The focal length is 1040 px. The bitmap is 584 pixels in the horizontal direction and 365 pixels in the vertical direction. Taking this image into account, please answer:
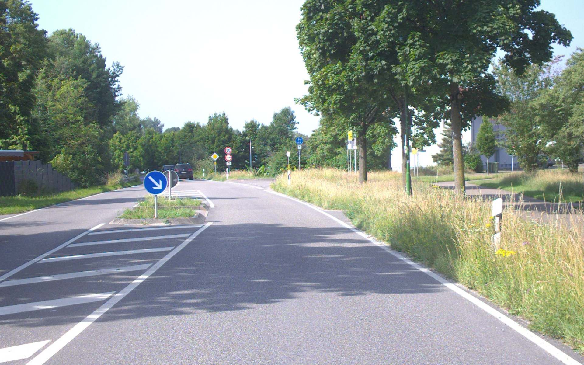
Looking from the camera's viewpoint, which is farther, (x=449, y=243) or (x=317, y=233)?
(x=317, y=233)

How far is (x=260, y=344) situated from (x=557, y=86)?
57743mm

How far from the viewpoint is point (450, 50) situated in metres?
25.6

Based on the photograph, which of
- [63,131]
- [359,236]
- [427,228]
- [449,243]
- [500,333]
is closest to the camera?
[500,333]

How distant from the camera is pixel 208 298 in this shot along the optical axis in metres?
11.9

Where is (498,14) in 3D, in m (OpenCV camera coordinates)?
(4.93, -3.86, 24.63)

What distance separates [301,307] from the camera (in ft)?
37.0

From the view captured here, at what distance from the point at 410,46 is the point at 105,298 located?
64.8 ft

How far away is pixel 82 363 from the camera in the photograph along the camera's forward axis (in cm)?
819

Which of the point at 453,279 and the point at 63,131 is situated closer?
the point at 453,279

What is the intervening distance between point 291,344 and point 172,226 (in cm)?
1645

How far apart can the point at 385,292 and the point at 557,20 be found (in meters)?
15.0

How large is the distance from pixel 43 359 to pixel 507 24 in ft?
60.0

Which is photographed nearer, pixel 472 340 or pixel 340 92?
pixel 472 340

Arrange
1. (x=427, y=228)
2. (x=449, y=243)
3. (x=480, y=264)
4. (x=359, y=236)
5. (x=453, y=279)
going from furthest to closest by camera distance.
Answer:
1. (x=359, y=236)
2. (x=427, y=228)
3. (x=449, y=243)
4. (x=453, y=279)
5. (x=480, y=264)

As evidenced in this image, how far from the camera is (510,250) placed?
1166cm

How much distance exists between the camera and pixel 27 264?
16425 millimetres

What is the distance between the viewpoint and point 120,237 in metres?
21.9

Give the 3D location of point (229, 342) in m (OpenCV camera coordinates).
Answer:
(-0.53, 1.42, 9.11)

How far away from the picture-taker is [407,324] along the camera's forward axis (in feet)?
33.7

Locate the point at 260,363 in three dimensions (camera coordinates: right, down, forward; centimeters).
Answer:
(-23, 143, 813)

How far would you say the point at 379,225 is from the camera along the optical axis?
23.2 meters

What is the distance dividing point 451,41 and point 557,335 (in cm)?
1885
